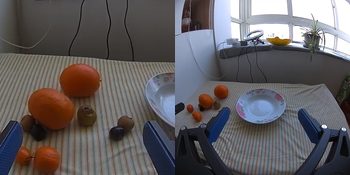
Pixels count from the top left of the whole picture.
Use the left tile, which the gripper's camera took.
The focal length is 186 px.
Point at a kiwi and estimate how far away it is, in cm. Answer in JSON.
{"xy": [86, 115], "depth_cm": 29.4}
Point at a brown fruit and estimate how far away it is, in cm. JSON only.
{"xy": [28, 122], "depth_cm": 27.8}
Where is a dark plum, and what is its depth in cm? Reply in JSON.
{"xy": [117, 133], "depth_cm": 26.9}
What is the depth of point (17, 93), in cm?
35.7
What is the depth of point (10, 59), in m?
0.46
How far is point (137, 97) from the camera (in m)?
0.36
